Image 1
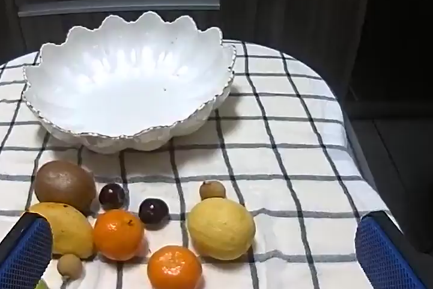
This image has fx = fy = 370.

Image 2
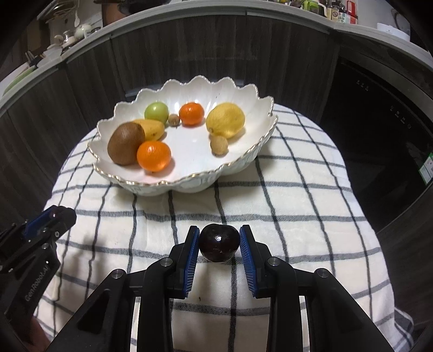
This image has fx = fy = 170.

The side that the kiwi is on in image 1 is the left.
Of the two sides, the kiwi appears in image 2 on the left.
